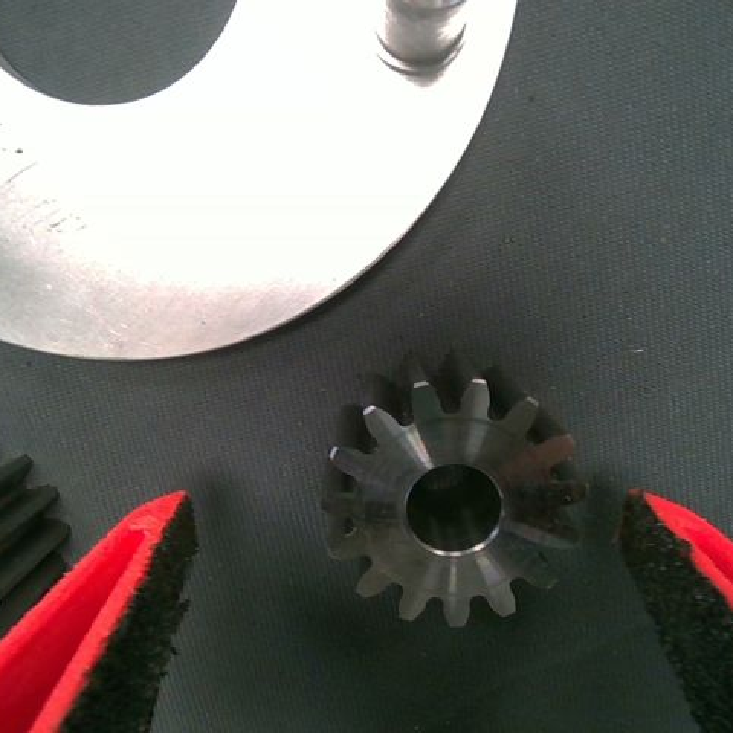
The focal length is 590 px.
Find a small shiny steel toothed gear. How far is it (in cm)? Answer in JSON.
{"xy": [452, 484], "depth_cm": 11.2}
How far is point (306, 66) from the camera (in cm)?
9.5
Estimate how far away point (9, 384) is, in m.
0.114
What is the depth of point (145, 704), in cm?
7.4
